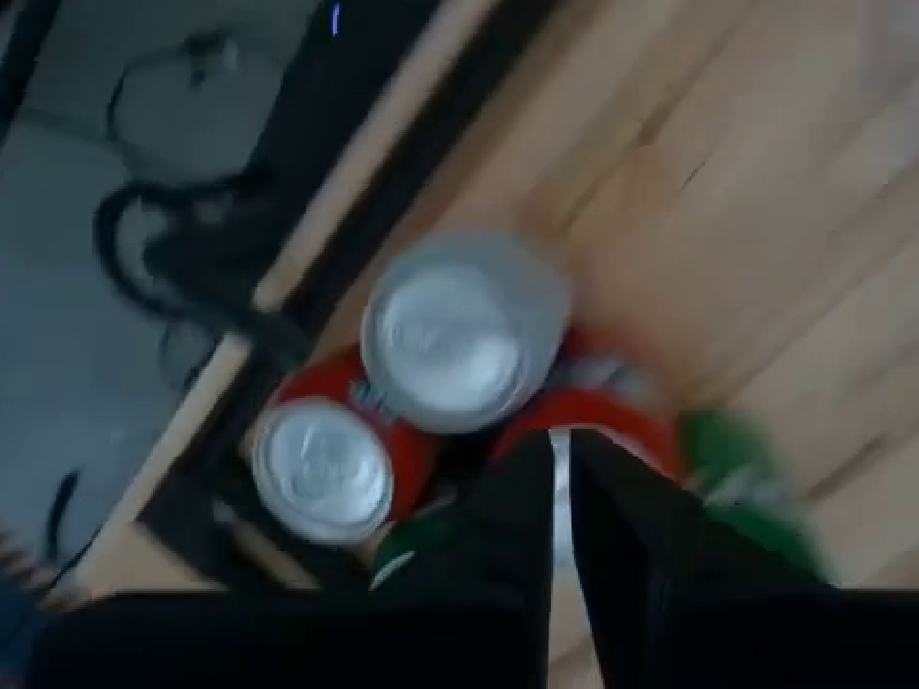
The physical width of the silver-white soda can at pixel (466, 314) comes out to 60 mm.
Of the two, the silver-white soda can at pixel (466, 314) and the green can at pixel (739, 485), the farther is the green can.
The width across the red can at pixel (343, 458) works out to 63 mm.
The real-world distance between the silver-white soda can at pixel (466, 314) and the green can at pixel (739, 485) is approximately 118 mm.
